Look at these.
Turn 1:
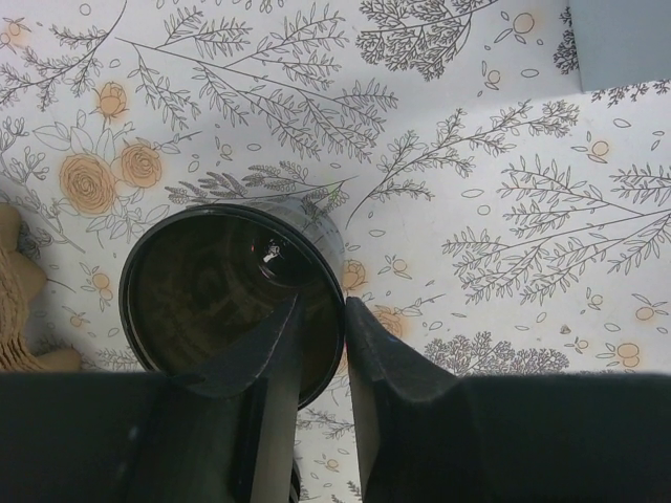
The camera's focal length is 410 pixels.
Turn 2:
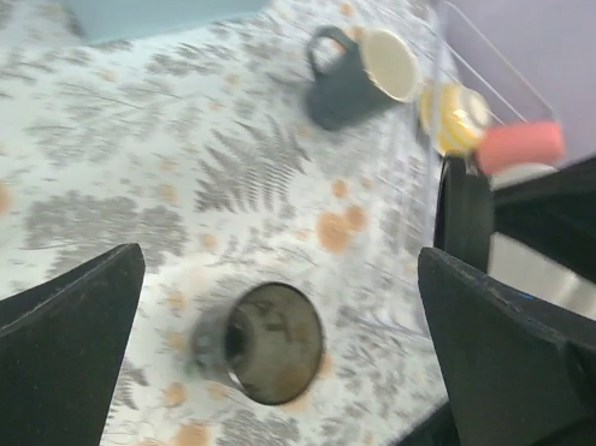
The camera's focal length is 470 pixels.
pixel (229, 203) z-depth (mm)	463
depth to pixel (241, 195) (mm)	473
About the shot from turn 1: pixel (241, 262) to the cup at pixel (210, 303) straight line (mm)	29
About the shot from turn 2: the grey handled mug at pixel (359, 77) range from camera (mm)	464
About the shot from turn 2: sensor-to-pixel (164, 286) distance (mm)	408
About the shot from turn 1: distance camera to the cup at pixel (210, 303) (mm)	200
